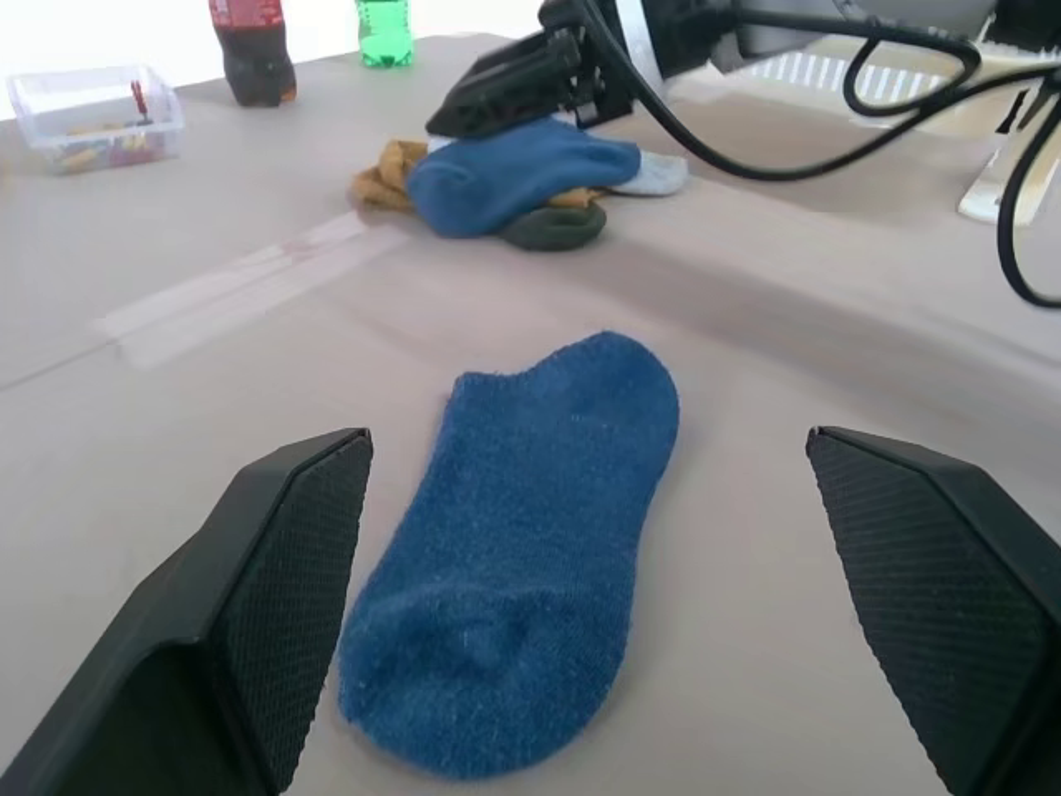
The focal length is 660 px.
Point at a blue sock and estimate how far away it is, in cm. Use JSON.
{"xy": [484, 639], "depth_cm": 16.8}
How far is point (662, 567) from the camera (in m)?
0.210
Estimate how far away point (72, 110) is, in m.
0.526
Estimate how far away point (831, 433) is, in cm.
10.0
